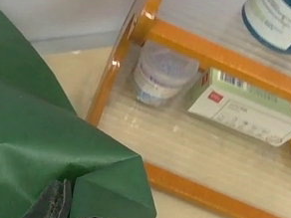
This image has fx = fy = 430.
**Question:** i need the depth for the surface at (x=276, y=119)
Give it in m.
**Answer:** Approx. 0.463 metres.

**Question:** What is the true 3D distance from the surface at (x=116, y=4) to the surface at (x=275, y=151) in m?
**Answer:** Approx. 0.251 metres.

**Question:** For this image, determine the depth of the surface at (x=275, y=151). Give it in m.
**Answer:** Approx. 0.516 metres.

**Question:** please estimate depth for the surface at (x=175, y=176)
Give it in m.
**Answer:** Approx. 0.433 metres.

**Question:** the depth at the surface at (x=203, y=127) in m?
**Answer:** Approx. 0.494 metres.

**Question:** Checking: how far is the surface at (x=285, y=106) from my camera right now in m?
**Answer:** Approx. 0.461 metres.

